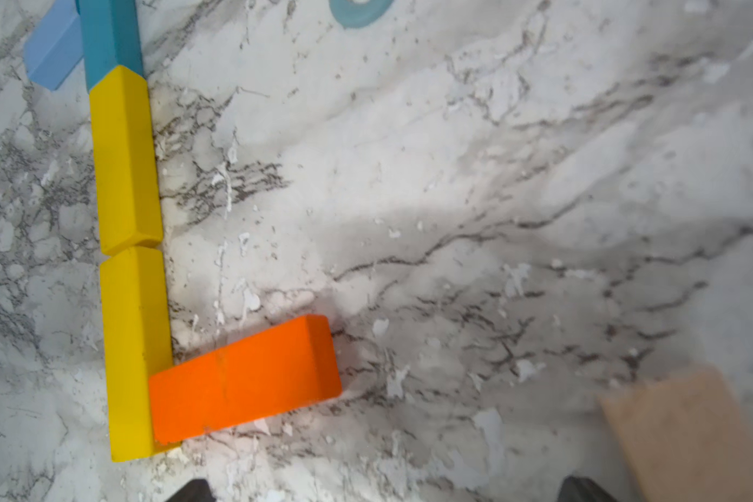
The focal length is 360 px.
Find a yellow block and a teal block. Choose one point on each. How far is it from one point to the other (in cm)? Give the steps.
Yellow block: pixel (121, 121), depth ≈ 18.4 cm
Teal block: pixel (107, 8), depth ≈ 19.8 cm
Difference in the image plane ≈ 6.6 cm
Depth difference = 19.8 - 18.4 = 1.4 cm
Total distance = √(difference in the image plane² + depth difference²) = √(6.6² + 1.4²) = 6.7 cm
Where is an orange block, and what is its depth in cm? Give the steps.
Location: (266, 376)
Edges: (231, 344), (253, 419)
Apparent size = √((253 - 231)² + (419 - 344)²) = 78 px
Real size ≈ 2.8 cm
Distance = focal length · real size / apparent size = 360 · 2.8 / 78 = 12.9 cm
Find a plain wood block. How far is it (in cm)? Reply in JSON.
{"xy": [717, 497], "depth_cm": 8.2}
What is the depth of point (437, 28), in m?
0.130
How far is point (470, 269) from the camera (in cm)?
11.9
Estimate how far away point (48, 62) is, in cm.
23.0
